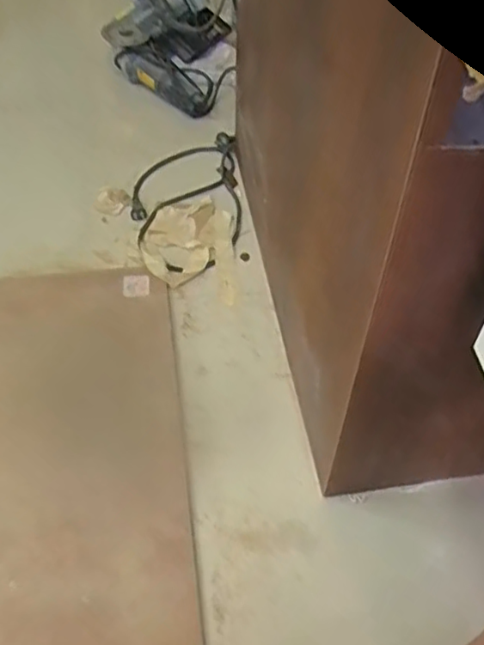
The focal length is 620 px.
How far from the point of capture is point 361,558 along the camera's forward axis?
2.377 feet

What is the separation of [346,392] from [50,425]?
1.416ft

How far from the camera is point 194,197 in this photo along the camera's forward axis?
1161 mm

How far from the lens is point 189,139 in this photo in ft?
4.35

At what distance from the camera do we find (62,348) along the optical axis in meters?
0.94

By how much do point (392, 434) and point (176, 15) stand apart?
3.462 feet

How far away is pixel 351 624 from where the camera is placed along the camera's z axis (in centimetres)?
67.7

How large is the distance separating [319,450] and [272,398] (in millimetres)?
131

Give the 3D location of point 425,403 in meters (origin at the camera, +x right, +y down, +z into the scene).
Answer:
(0.198, 0.087, 0.657)

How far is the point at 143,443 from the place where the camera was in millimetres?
836

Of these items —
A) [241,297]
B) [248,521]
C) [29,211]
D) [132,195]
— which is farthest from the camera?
[29,211]

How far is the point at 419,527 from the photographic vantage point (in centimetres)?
74.9

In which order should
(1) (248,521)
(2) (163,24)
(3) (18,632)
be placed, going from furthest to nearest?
(2) (163,24), (1) (248,521), (3) (18,632)

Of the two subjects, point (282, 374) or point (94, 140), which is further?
point (94, 140)

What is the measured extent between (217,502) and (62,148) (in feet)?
3.67

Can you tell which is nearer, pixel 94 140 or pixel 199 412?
pixel 199 412

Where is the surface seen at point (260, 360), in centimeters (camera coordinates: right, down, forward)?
(2.9, 5.8, 93.9)

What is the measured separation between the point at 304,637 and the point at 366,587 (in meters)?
0.09

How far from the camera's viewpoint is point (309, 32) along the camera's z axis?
65.2cm

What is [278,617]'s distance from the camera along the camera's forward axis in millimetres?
689

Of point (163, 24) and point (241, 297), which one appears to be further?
point (163, 24)

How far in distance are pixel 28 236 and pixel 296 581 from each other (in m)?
1.21

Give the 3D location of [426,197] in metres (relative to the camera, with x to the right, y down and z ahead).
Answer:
(0.131, -0.087, 0.445)
